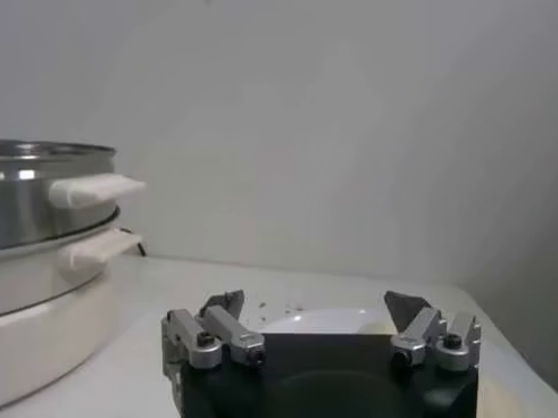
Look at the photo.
In this image, the depth of pixel x=367, y=22 is roughly 59.7 cm.
Checking pixel x=331, y=111 against pixel x=23, y=283, the one with less depth is pixel x=23, y=283.
From the viewpoint of this photo, pixel x=310, y=341 is 16.4 cm away.
Looking at pixel x=53, y=105 and pixel x=457, y=172, the camera sits closer to pixel x=457, y=172.
Relative to the camera, pixel x=322, y=86 sits at a depth of 63.3 cm.
